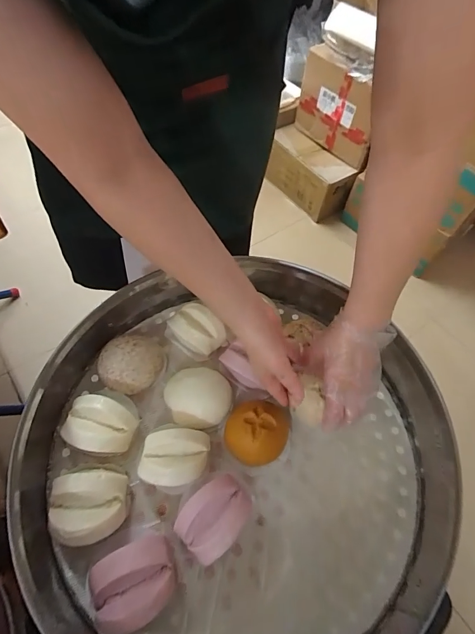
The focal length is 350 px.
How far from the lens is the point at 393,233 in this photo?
1.131 ft

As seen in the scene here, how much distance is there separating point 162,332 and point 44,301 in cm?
82.2

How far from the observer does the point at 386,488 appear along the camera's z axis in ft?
1.541

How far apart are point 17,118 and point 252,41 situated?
0.308 meters

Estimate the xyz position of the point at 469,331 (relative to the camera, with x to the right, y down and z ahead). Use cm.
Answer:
(87.3, 5.4, 133.4)

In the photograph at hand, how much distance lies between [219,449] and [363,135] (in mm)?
1199

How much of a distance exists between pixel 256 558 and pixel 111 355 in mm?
318

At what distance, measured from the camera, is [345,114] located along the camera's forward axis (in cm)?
125.1

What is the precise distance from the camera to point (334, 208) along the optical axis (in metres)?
1.412

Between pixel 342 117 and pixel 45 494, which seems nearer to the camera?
pixel 45 494

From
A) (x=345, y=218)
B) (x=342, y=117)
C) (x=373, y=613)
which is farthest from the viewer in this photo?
(x=345, y=218)

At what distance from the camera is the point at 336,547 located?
431mm

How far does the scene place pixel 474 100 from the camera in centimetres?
26.6

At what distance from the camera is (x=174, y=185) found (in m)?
0.351

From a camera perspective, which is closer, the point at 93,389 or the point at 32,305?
the point at 93,389

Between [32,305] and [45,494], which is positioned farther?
[32,305]

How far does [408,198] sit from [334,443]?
33.7 centimetres

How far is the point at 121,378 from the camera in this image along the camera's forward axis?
0.495 m

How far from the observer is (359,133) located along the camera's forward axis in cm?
124.5

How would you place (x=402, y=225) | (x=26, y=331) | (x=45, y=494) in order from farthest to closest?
(x=26, y=331), (x=45, y=494), (x=402, y=225)

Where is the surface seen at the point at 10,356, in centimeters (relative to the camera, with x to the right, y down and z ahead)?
(-67.6, 11.7, 105.8)

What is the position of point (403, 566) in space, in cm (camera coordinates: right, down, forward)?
(19.8, 29.8, 42.3)

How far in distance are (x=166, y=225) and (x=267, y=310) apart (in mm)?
154
